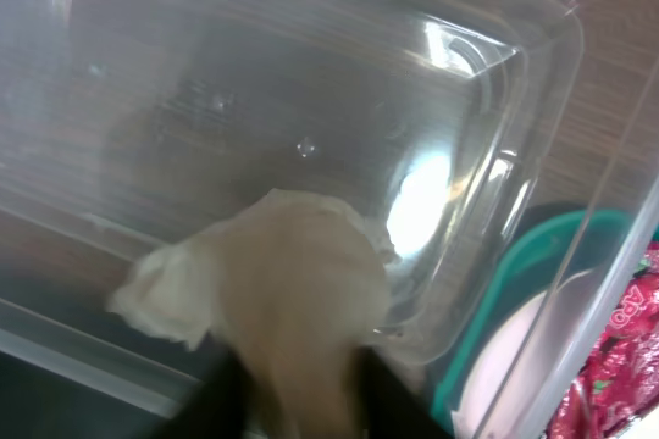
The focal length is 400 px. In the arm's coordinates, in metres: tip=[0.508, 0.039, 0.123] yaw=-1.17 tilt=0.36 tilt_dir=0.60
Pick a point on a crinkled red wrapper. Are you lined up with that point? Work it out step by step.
Crinkled red wrapper: pixel (641, 364)
Going straight down, the gripper lands at: (322, 258)
Error right in the picture ≈ 0.144 m
Error up in the picture ≈ -0.038 m
Picture right, in the arm's axes = (cos(yaw), sin(yaw)) = (cos(-1.17), sin(-1.17)) = (0.390, -0.921)
Picture up, in the arm's axes = (-sin(yaw), cos(yaw)) = (0.921, 0.390)
Move = error right * picture right + error up * picture up = 0.144 * (0.390, -0.921) + (-0.038) * (0.921, 0.390) = (0.021, -0.147) m
New position = tip + move = (0.508, 0.039) + (0.021, -0.147) = (0.529, -0.108) m
Distance to move = sqrt(0.021^2 + (-0.147)^2) = 0.148 m
Lined up (within 0.02 m)? 0.148 >= 0.02, so no
